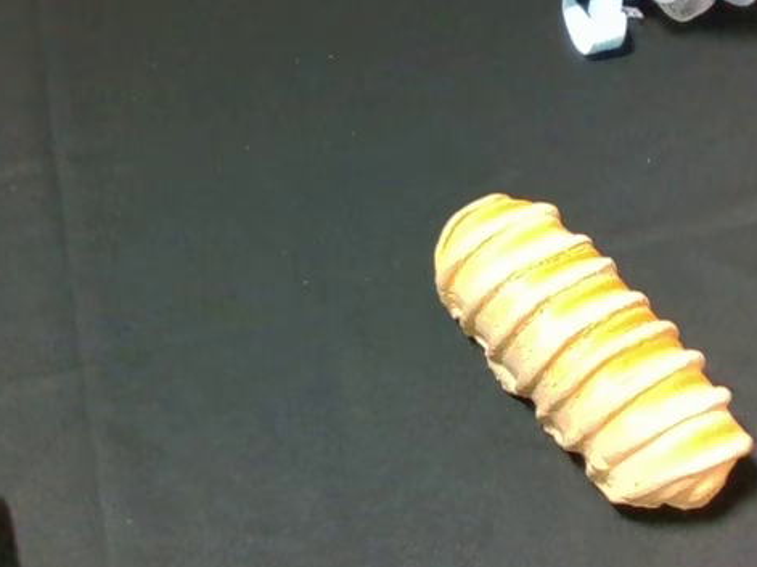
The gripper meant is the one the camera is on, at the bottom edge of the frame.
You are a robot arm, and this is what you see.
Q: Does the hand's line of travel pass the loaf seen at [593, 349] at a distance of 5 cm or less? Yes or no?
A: no
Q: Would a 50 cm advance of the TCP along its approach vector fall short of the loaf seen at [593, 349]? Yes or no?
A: no
